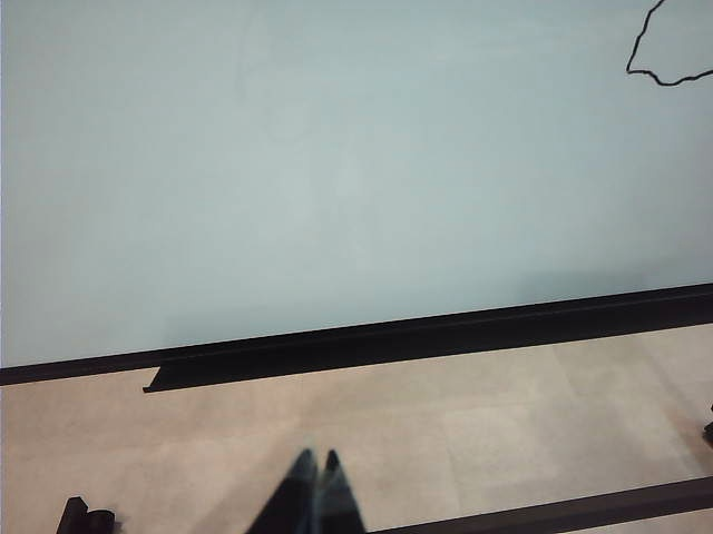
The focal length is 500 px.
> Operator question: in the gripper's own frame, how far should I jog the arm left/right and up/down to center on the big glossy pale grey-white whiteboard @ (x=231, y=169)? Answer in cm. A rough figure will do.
left by 9 centimeters, then down by 3 centimeters
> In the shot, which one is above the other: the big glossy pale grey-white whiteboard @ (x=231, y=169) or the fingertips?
the big glossy pale grey-white whiteboard @ (x=231, y=169)
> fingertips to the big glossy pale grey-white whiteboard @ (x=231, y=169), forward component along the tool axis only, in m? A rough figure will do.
0.27 meters
